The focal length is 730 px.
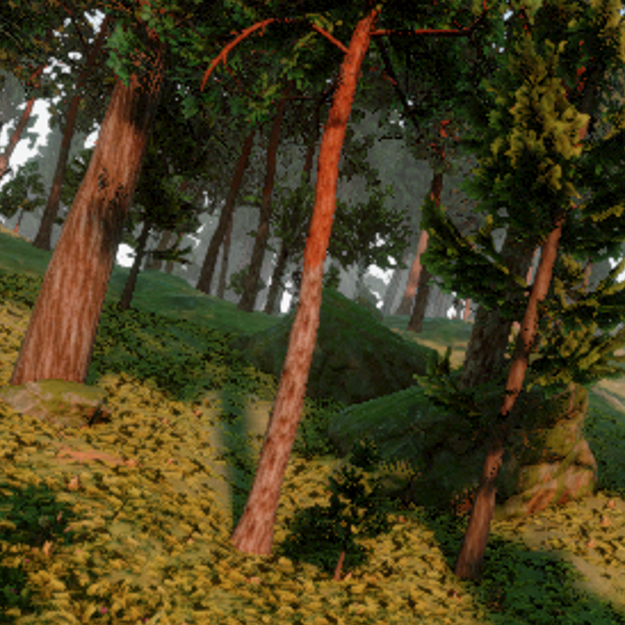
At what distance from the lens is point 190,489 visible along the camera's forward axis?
2042cm

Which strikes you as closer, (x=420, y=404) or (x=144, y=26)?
(x=144, y=26)

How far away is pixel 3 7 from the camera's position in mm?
33489

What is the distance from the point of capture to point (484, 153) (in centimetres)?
2074

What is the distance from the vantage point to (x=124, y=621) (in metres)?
12.6

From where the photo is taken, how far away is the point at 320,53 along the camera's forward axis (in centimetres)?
2540

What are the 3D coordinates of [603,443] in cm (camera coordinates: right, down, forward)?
(1396, 632, 3272)

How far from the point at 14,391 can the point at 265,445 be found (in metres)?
8.57

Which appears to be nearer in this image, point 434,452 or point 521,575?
point 521,575

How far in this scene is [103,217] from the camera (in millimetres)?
24234

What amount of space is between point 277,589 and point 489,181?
1247 centimetres

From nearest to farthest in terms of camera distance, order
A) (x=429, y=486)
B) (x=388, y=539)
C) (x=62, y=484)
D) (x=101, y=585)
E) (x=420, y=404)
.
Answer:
(x=101, y=585), (x=62, y=484), (x=388, y=539), (x=429, y=486), (x=420, y=404)

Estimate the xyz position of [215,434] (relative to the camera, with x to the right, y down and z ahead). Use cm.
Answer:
(-329, 452, 2663)

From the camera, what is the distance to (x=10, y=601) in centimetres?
1146

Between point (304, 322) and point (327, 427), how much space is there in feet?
39.8

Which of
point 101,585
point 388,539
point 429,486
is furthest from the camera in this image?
point 429,486

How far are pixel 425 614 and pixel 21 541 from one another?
8.99 meters

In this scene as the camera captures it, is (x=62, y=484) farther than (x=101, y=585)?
Yes

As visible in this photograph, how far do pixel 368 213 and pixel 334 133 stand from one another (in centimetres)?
4048

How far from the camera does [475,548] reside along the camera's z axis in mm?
19586

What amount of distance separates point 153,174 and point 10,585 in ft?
90.3

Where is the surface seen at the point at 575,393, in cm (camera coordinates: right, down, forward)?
(1008, 313, 2643)

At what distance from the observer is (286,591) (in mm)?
15690
